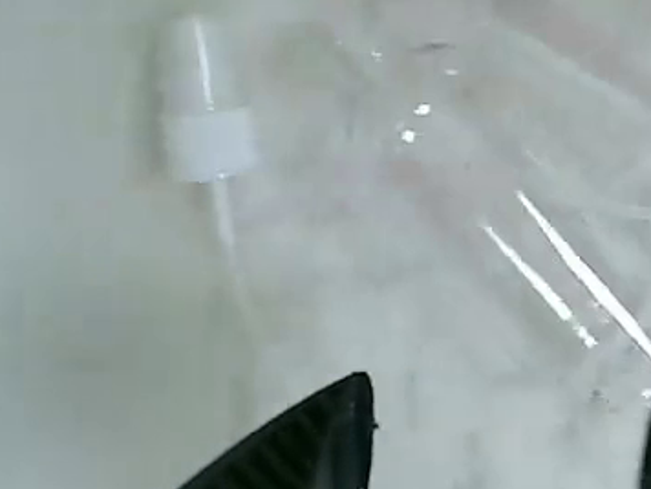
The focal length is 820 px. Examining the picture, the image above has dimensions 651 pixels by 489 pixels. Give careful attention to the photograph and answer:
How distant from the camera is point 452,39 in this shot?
205 millimetres

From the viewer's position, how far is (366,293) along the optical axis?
0.223 m

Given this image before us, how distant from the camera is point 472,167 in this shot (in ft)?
0.696

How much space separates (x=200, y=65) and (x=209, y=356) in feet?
0.254

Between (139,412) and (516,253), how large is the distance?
4.51 inches

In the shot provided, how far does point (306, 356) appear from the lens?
9.03 inches

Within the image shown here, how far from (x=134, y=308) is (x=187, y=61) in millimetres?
68

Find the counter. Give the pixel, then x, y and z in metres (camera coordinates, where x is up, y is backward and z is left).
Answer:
[2, 396], at (-0.043, -0.243, 0.090)

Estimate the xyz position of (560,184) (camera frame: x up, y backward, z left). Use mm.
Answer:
(16, -210, -61)

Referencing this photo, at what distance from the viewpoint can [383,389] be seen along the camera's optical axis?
23.1 centimetres

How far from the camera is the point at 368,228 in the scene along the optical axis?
0.219 meters

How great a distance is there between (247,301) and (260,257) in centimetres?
1.3

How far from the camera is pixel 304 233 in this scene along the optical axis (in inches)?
8.69

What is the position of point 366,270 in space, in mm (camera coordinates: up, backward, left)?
(-7, -222, -11)

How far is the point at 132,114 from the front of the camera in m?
0.220
